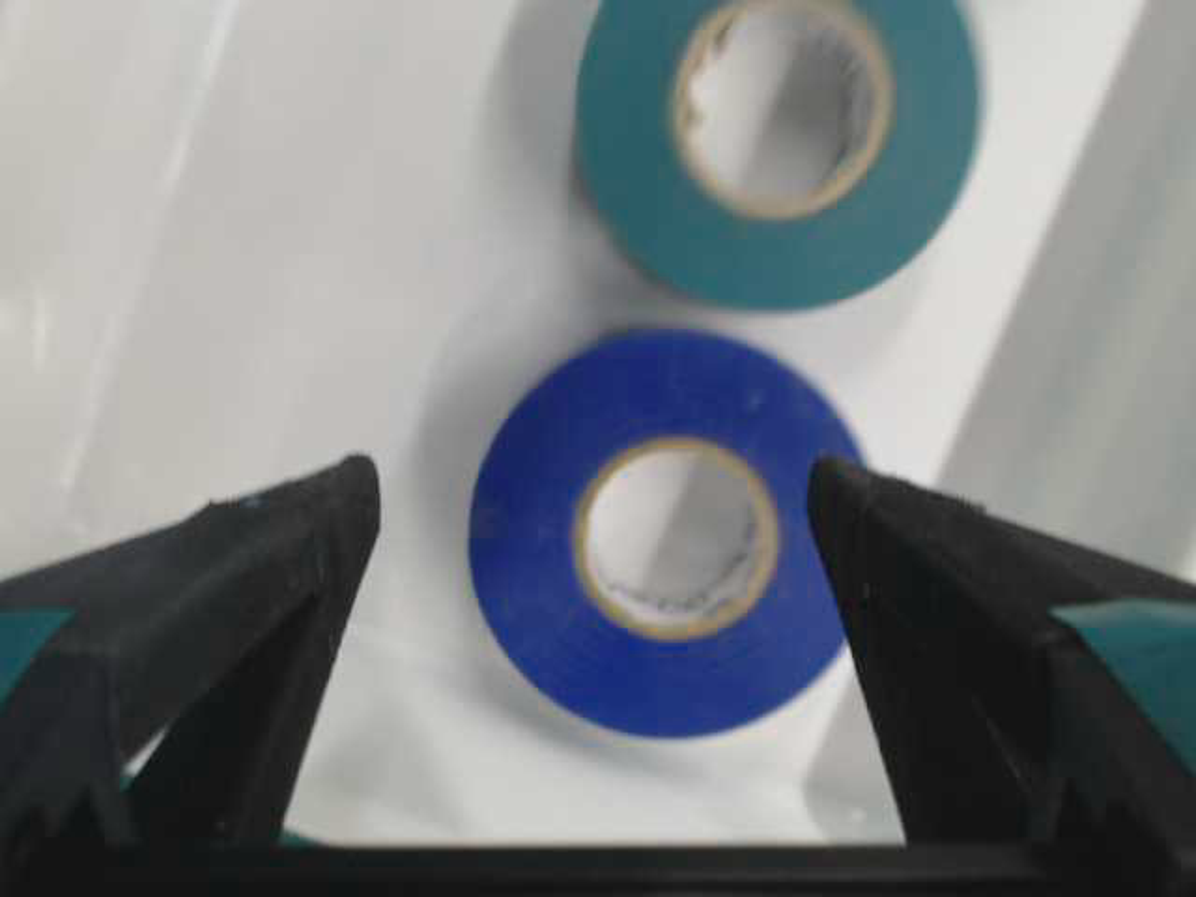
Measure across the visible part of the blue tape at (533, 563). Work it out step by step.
Real span ~ 7.4 cm
Edge pixels: (642, 735), (678, 329)
Span in pixels = sqrt((678 - 642)**2 + (735 - 329)**2) = 408 px
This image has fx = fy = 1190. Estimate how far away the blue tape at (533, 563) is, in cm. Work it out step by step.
Distance from the camera = focal length * real span / span in pixels = 1190 * 7.4 / 408 = 21.6 cm
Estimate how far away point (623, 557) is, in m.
0.235
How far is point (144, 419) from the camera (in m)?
0.229
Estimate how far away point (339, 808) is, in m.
0.199
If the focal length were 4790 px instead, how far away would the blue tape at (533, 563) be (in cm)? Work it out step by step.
Distance from the camera = focal length * real span / span in pixels = 4790 * 7.4 / 408 = 86.9 cm
